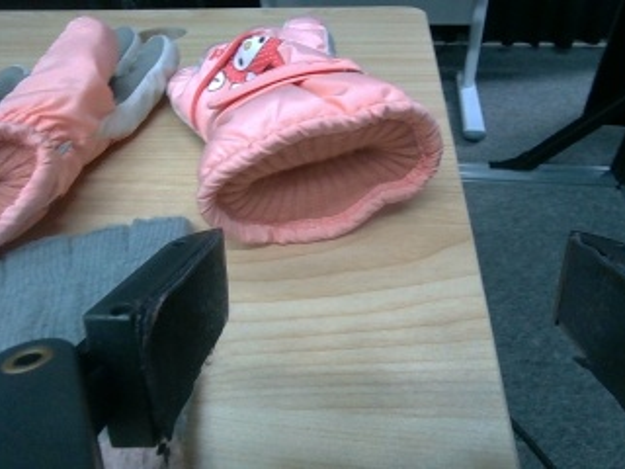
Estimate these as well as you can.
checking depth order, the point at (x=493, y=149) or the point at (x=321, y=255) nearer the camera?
point at (x=321, y=255)

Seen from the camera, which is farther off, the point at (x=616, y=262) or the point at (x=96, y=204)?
point at (x=96, y=204)

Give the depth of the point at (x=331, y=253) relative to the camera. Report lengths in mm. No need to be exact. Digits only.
174

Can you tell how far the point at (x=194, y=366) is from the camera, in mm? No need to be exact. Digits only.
81

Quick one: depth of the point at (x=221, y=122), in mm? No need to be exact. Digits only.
167

